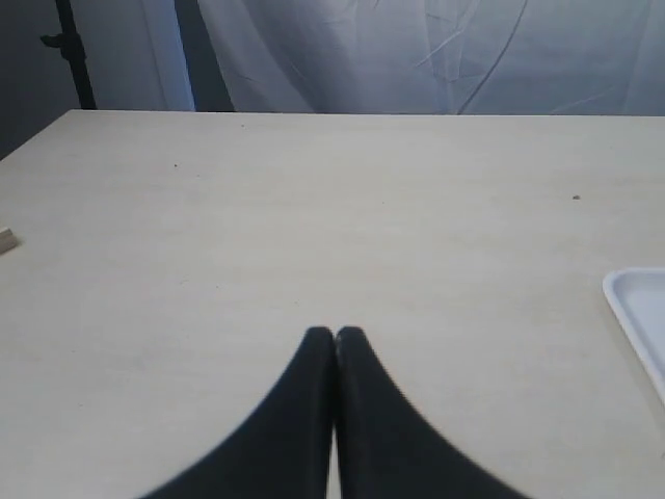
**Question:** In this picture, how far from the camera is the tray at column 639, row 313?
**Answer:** Around 35.8 cm

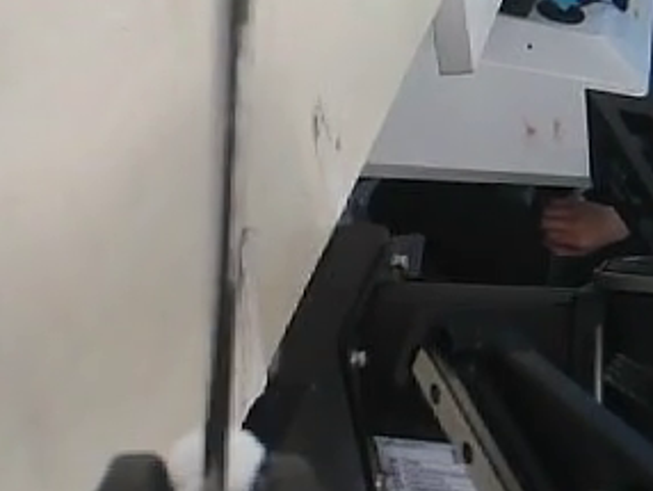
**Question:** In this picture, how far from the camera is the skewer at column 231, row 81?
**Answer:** Around 41.7 cm

